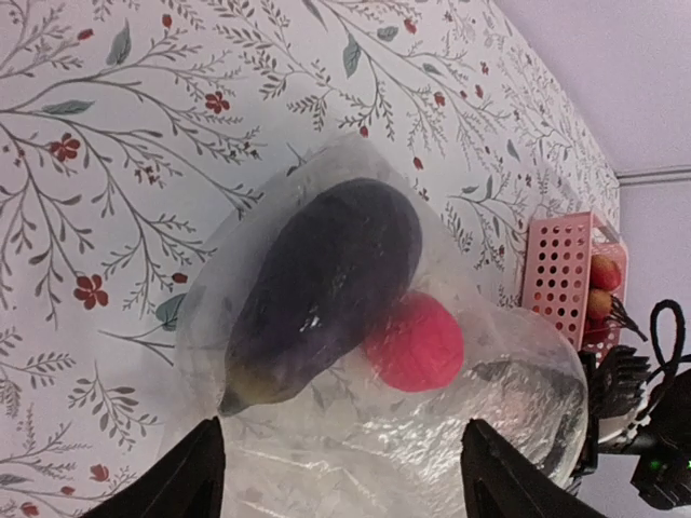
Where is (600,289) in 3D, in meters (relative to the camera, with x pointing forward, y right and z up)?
(0.340, 0.289, -0.040)

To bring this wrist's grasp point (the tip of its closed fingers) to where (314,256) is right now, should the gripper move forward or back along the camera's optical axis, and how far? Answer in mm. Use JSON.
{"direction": "forward", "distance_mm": 74}

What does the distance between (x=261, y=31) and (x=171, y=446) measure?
26.3cm

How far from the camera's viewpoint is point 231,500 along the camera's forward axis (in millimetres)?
188

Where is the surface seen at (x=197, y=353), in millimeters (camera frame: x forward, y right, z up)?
(189, -80, -55)

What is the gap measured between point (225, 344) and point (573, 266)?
0.336 m

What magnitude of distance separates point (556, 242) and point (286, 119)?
312 mm

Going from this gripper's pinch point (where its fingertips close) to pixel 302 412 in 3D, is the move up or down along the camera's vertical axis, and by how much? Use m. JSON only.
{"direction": "down", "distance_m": 0.048}

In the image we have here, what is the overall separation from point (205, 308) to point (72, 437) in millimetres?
109

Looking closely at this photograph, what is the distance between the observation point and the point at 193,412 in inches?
7.31

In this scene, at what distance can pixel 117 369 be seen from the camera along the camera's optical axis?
0.535 feet

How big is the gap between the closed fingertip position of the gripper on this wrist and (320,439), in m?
0.146

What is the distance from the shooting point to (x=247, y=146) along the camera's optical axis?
0.677 ft

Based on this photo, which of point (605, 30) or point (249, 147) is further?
point (605, 30)

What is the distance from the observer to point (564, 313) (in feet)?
1.098

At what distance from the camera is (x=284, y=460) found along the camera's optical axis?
20.8 cm

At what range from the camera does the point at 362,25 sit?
0.256 meters

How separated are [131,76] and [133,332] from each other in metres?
0.140

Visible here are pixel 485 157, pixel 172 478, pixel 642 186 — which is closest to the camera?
pixel 172 478

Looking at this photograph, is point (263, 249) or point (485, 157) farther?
point (485, 157)

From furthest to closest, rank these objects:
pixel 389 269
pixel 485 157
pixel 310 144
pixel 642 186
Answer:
pixel 642 186
pixel 485 157
pixel 310 144
pixel 389 269

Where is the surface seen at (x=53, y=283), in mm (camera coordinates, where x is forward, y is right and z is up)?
(145, -145, -15)

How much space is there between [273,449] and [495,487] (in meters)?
0.167

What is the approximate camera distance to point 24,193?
0.135 m

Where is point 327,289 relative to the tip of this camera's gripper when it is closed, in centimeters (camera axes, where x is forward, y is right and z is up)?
(7.0, -0.7, 3.6)

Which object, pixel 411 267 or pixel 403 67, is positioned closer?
pixel 411 267

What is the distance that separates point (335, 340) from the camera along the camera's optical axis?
166mm
